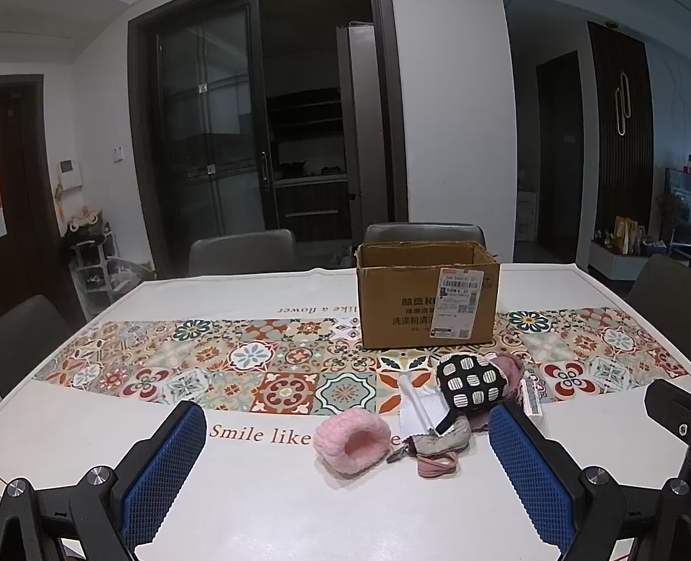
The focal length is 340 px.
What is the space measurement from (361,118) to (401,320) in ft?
5.010

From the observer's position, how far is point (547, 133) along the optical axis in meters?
2.961

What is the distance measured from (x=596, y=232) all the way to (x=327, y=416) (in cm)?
291.3

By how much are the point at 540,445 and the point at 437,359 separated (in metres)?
0.489

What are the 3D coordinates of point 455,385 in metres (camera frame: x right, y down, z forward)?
(0.136, 0.128, 0.396)

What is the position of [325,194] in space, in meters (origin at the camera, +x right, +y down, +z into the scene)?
(-0.220, -0.936, 3.640)

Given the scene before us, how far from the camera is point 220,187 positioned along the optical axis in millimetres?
1879

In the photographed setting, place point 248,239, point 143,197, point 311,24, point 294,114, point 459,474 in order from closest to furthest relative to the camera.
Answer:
point 459,474, point 248,239, point 143,197, point 311,24, point 294,114

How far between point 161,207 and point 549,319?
2.124 meters

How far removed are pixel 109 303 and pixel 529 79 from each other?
4.436m

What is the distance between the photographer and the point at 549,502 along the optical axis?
0.061m

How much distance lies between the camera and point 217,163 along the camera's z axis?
1.824 meters

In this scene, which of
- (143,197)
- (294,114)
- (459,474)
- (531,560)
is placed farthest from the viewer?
(294,114)

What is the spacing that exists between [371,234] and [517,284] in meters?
0.448

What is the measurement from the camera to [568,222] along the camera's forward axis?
2.811 meters

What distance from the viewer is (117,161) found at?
1.726 m

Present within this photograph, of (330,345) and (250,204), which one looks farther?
(250,204)

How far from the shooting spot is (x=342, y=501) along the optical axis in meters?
0.314

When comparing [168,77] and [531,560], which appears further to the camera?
[168,77]

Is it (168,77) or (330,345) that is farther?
(168,77)

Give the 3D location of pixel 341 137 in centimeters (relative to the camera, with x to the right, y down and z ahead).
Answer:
(-4.8, -162.4, 365.4)

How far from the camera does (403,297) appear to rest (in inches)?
21.48

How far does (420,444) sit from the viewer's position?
1.199 feet
